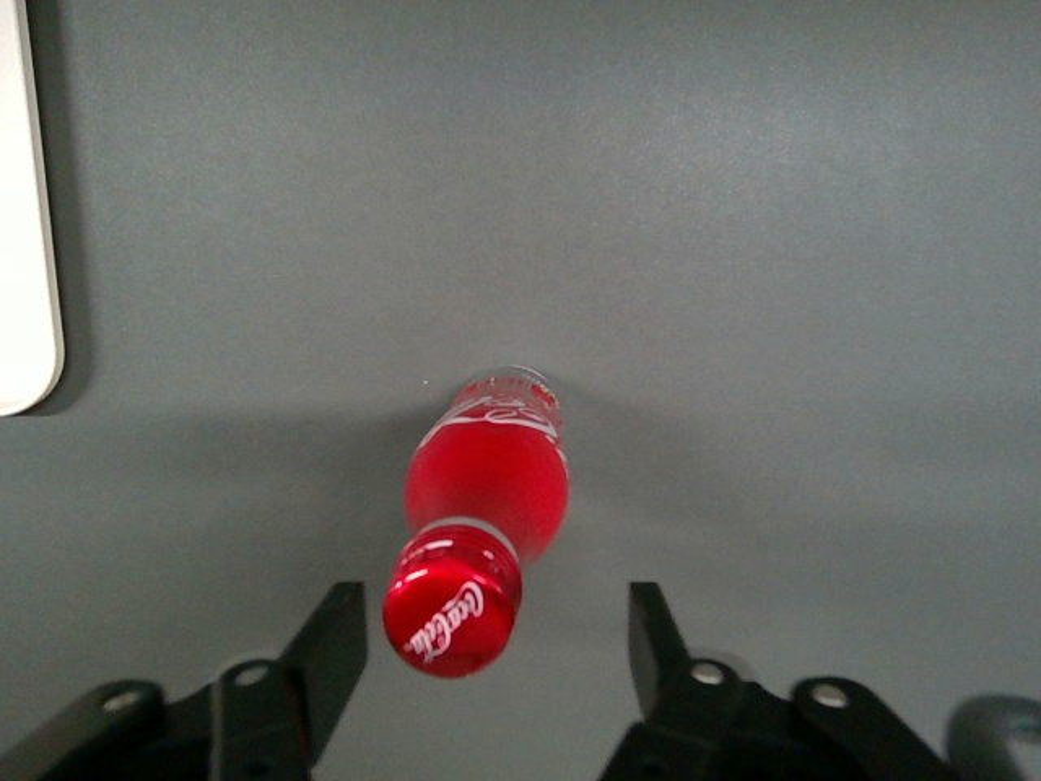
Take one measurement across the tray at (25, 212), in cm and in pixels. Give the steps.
Physical span ≈ 16.0 cm
Edge pixels: (32, 61), (32, 407)
Span in the image = 407 - 61 = 346 px
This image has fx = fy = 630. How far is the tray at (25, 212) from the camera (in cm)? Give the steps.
Depth = focal length · physical span / span in the image = 630 · 16.0 / 346 = 29.1 cm
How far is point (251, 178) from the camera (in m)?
0.289
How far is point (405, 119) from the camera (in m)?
0.284
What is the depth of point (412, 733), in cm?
34.0
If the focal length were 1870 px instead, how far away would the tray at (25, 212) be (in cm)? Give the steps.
Depth = focal length · physical span / span in the image = 1870 · 16.0 / 346 = 86.5 cm
